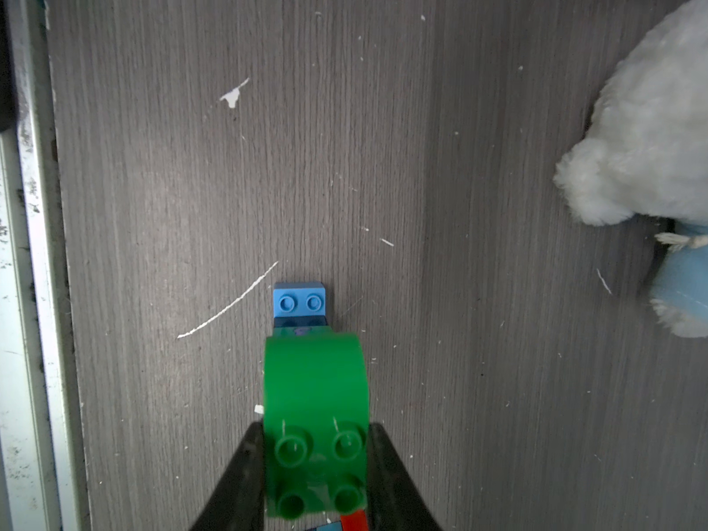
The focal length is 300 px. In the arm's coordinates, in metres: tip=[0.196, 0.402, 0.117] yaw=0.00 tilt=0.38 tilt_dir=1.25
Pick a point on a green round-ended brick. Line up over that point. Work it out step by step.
Green round-ended brick: pixel (316, 381)
Going straight down, the gripper lands at: (323, 437)
Error right in the picture: about -0.002 m
Error up in the picture: about 0.019 m
Picture right, in the arm's axes = (cos(yaw), sin(yaw)) = (cos(0.00), sin(0.00)) = (1.000, 0.000)
Picture up, in the arm's axes = (-sin(yaw), cos(yaw)) = (0.000, 1.000)
Move = error right * picture right + error up * picture up = -0.002 * (1.000, 0.000) + 0.019 * (0.000, 1.000) = (-0.002, 0.019) m
Target = tip + move = (0.196, 0.402) + (-0.002, 0.019) = (0.194, 0.421) m
Length of the move = sqrt((-0.002)^2 + 0.019^2) = 0.019 m
Already lined up (within 0.02 m)? 0.019 < 0.02, so yes
